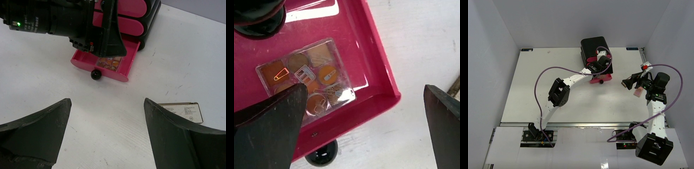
Operator: Project the fingertip-to-glossy pink drawer at (365, 44) vector onto the approach axis: how long is it?
A. 3.5 centimetres
B. 7.4 centimetres
C. 1.7 centimetres
Robot: B
Operator: Can you confirm the jaws are lined up with the glossy pink drawer at (365, 44) to within 1 centimetre?
A. Yes
B. No
Robot: B
